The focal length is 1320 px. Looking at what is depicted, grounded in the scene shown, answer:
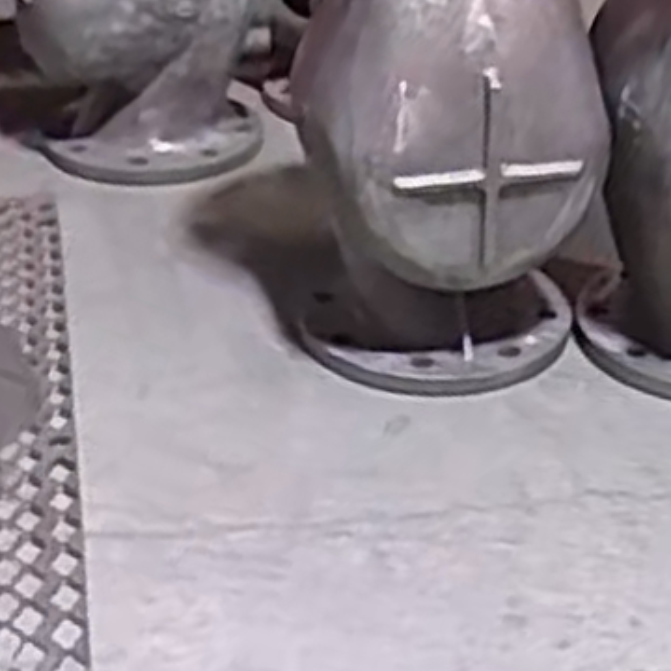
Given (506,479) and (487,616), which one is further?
(506,479)

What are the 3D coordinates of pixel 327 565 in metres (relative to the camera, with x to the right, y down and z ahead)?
(-0.005, 0.143, 0.821)

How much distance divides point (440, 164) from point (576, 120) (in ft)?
0.311

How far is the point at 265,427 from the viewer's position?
0.945 metres

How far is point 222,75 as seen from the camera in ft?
4.259

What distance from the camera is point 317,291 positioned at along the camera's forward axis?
107.8 cm

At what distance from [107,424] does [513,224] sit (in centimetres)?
32.2

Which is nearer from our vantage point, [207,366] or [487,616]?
[487,616]

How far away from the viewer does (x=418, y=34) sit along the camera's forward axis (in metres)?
0.840

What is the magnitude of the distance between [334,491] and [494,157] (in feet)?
0.800

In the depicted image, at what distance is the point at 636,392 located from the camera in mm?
951

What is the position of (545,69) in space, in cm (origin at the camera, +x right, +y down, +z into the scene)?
(13.4, -17.0, 85.3)

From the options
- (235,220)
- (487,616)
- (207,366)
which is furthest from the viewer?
(235,220)

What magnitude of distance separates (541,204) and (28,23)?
59.4 centimetres

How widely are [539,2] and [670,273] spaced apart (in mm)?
216

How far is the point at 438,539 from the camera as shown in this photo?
0.834 metres

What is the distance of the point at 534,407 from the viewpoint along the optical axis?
0.954 metres

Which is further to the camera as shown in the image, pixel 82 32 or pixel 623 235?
pixel 82 32

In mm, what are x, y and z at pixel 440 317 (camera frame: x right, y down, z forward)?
(82, -14, 1026)

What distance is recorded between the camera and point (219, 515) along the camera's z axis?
86.2 cm

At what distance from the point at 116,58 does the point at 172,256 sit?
196mm

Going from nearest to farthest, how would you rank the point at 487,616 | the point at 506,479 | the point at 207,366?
the point at 487,616 < the point at 506,479 < the point at 207,366

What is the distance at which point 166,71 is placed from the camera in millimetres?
1294
